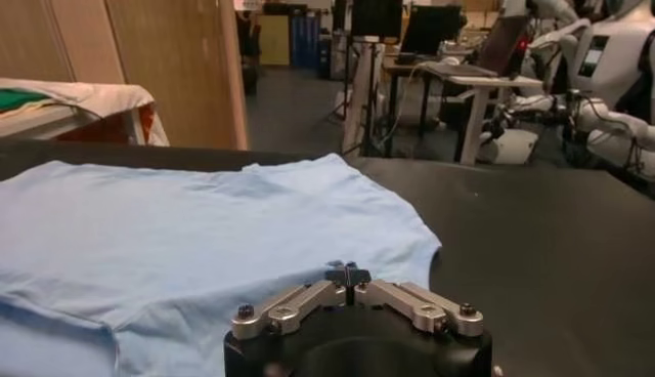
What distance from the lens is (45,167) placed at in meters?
0.517

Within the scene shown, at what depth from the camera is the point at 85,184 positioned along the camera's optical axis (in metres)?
0.468

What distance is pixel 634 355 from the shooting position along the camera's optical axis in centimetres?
24.5

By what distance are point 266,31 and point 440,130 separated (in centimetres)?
408.4

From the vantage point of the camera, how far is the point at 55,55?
184.2cm

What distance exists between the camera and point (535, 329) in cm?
26.6

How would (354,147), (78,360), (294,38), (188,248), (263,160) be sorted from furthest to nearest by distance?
(294,38) → (354,147) → (263,160) → (188,248) → (78,360)

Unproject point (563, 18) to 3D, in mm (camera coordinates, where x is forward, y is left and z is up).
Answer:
(2142, -1506, 1125)

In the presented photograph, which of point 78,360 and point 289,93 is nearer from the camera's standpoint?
point 78,360

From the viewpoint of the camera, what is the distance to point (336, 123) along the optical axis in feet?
11.955

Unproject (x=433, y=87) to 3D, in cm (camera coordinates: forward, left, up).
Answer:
(401.0, -124.4, 127.1)

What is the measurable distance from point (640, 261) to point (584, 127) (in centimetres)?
109.7

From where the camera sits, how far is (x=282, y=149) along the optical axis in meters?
2.948

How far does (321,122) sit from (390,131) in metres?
1.610

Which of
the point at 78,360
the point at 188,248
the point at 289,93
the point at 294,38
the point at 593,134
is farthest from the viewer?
the point at 294,38

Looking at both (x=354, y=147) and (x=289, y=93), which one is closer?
(x=354, y=147)

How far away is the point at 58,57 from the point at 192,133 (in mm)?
839

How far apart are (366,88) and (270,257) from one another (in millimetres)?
2239

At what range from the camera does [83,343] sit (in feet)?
0.806

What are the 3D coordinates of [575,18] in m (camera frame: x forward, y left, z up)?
(2.121, -1.569, 1.113)

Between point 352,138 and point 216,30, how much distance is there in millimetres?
1230

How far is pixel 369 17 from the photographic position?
196.3 centimetres

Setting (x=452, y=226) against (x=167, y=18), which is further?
(x=167, y=18)
